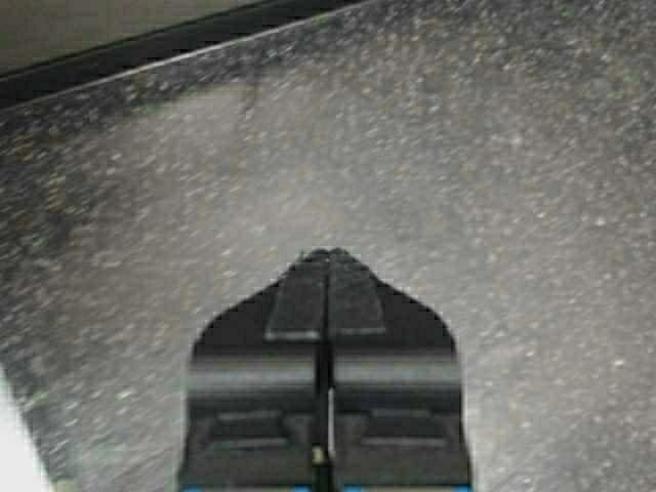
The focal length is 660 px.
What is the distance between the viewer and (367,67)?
4.139 feet

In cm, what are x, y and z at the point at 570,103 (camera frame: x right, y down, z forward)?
(44.0, -26.3, 135.0)

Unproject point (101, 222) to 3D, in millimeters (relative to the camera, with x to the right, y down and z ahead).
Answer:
(-402, -12, 1039)

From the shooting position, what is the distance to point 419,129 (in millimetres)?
1232

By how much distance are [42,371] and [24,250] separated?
0.191 m

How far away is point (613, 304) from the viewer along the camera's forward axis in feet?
3.863

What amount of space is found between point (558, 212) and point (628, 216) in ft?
0.507

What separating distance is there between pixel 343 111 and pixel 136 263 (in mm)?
459

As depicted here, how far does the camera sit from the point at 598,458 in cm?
106.1

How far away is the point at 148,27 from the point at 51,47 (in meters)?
0.155

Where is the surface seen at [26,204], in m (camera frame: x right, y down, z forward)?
(-0.517, -0.041, 1.028)

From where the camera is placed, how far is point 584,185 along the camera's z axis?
1272 mm

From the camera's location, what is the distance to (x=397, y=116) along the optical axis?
1231 mm

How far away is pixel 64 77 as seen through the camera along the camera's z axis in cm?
109.7

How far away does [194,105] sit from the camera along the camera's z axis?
1.149m

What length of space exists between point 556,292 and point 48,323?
2.728ft

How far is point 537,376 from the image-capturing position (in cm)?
108.9

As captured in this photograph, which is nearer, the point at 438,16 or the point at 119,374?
the point at 119,374

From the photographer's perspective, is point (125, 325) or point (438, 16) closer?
point (125, 325)

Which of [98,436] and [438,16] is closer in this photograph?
[98,436]

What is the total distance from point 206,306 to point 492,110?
668 millimetres
